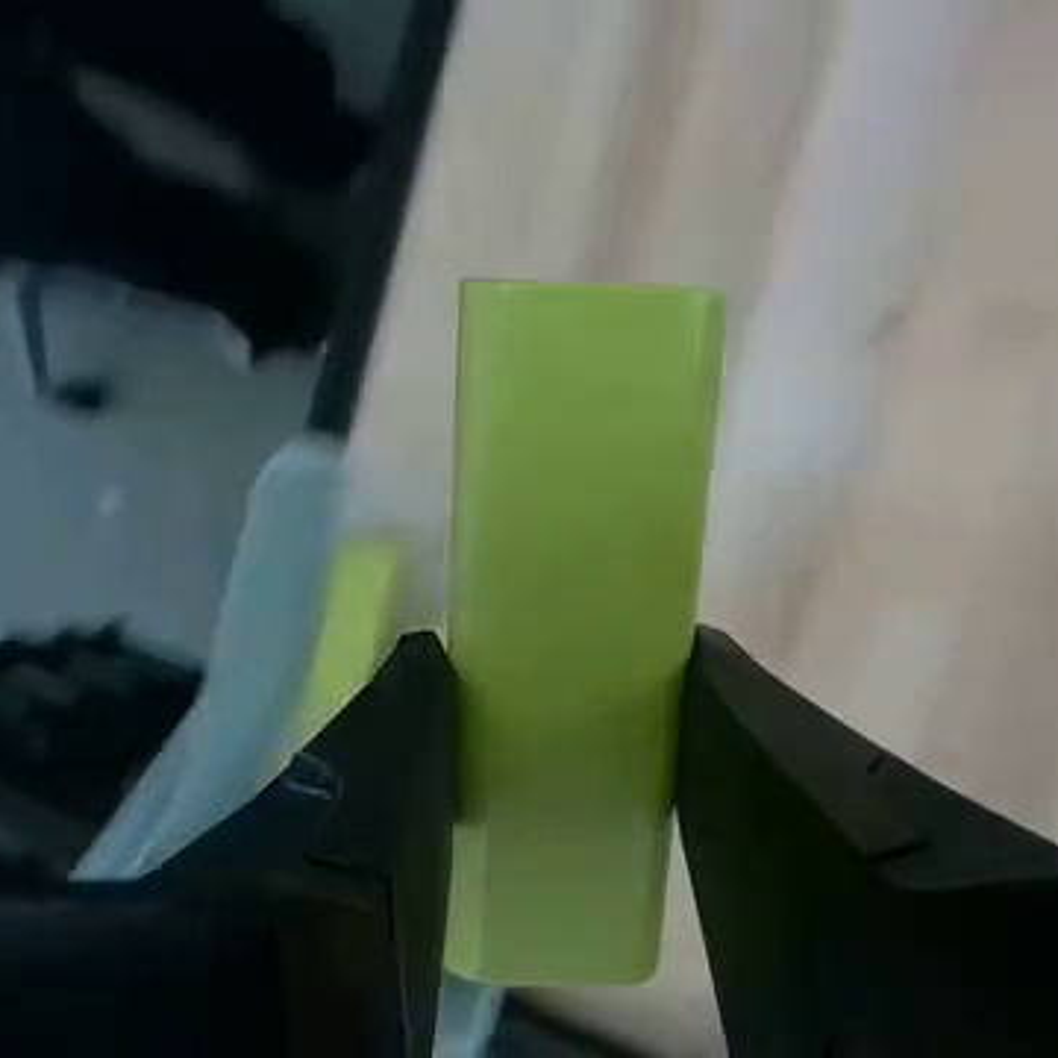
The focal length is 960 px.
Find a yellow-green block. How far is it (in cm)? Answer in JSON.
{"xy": [586, 357], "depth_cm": 8.4}
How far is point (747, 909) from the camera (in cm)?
7.9
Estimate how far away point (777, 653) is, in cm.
33.7
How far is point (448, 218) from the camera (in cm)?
37.6
